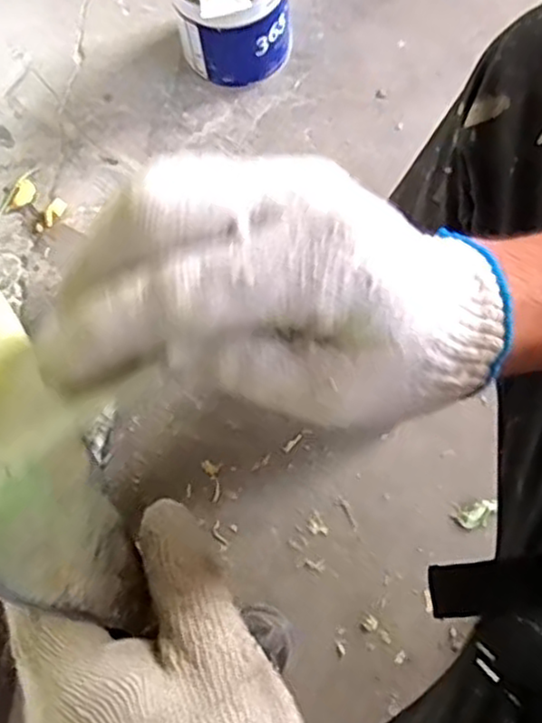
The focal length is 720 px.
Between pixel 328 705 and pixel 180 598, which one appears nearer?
pixel 180 598

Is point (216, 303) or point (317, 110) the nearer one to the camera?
point (216, 303)

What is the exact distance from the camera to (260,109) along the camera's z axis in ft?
3.203

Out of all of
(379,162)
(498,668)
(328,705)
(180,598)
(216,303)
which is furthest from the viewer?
(379,162)

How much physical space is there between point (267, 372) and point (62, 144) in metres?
0.878

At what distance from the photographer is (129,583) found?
0.258 metres

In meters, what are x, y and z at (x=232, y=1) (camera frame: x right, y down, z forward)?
(-0.045, -0.420, 0.829)

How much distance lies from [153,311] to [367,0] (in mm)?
995

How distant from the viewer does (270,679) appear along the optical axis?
23.6 cm

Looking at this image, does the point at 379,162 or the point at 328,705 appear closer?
the point at 328,705

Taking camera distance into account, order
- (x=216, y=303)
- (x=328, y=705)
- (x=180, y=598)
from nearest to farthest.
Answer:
(x=216, y=303), (x=180, y=598), (x=328, y=705)

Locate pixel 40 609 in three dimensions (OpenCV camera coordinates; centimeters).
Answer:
(-7.2, 7.7, 22.7)

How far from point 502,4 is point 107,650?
104.5 centimetres

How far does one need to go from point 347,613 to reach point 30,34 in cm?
90.3

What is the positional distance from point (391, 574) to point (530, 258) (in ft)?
1.983

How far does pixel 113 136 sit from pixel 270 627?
66.3 cm

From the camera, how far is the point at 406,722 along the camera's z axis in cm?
43.3

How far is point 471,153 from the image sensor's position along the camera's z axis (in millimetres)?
468

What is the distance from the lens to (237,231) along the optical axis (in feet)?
0.636

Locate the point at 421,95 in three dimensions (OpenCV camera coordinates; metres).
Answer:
(0.204, -0.360, 0.962)

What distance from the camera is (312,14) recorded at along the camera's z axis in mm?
1012

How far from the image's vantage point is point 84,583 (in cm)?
24.4

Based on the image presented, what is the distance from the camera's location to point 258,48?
36.69 inches
